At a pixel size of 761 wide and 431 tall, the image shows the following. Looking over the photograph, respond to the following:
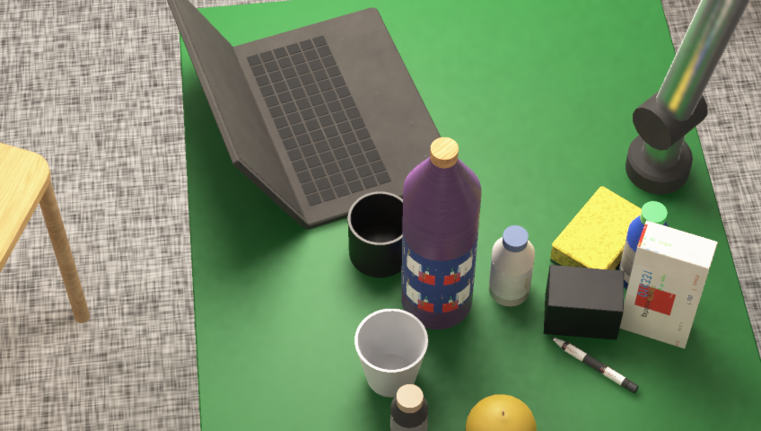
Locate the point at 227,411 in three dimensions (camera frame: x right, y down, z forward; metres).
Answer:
(-0.181, 0.232, 1.917)

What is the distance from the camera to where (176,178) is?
3127mm

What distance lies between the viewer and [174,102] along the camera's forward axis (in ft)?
10.601

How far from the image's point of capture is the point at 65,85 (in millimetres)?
3256

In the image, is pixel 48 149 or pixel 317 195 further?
pixel 48 149

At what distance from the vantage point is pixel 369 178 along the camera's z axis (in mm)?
2092

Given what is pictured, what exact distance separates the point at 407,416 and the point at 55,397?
3.925 feet

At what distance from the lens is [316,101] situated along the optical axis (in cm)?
216.3

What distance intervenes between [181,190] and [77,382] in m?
0.444

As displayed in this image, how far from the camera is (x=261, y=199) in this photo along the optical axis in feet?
6.855

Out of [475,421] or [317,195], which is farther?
[317,195]

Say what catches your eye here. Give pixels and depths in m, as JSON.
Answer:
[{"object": "box", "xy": [666, 284], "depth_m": 1.869}, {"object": "laptop", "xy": [313, 109], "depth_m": 2.157}]

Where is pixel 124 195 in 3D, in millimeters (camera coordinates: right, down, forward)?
(-491, -39, 3104)

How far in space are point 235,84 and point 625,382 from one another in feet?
2.062

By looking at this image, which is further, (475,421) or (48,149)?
(48,149)

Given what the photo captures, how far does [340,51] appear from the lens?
7.263 feet

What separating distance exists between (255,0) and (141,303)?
0.759 metres

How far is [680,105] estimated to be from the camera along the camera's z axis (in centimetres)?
195.4
